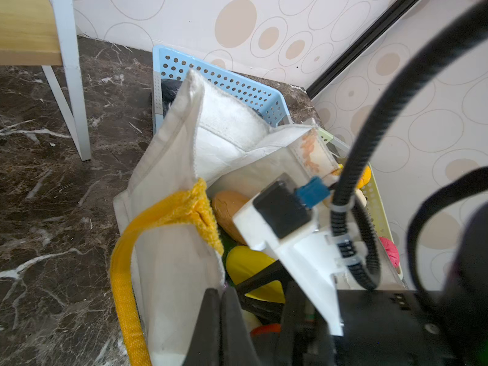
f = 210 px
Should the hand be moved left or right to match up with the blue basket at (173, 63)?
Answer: left
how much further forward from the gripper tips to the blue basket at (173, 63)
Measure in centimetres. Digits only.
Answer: 37.4
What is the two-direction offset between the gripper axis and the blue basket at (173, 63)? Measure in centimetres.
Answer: left by 7.9, then up by 10.3
